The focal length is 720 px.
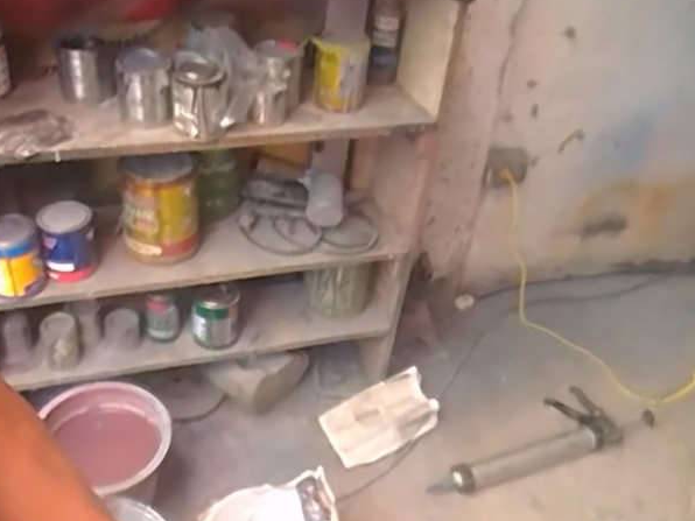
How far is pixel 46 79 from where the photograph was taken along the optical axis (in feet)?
4.245

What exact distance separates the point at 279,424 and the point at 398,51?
2.852ft

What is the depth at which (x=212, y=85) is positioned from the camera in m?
1.162

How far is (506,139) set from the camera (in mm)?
1928

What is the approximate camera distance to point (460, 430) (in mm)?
1731

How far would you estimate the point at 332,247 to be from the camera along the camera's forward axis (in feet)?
5.038

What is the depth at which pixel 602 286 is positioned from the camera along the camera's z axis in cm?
219.0

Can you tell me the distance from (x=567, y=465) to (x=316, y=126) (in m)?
0.919

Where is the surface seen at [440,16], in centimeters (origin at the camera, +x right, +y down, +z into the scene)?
(16.5, -43.7, 129.5)

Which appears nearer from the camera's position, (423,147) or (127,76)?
(127,76)

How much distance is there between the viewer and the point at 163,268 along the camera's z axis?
1.426 metres

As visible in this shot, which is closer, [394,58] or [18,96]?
[18,96]

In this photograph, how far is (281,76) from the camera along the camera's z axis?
1.312 metres

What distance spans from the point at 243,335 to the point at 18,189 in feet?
1.832

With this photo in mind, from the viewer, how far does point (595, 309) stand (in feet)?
7.019

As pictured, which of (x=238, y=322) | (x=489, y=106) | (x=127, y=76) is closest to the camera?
(x=127, y=76)

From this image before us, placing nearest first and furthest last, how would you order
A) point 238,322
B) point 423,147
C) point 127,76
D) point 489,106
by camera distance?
point 127,76, point 423,147, point 238,322, point 489,106

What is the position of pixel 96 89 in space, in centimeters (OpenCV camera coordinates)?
(-46.9, -32.0, 130.9)

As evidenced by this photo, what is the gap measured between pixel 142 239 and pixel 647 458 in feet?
3.955

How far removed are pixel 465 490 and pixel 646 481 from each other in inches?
15.34

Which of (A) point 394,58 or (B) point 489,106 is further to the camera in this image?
(B) point 489,106

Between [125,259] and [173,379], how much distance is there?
1.280 feet

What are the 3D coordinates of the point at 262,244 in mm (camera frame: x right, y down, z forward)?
(-181, -35, 1524)
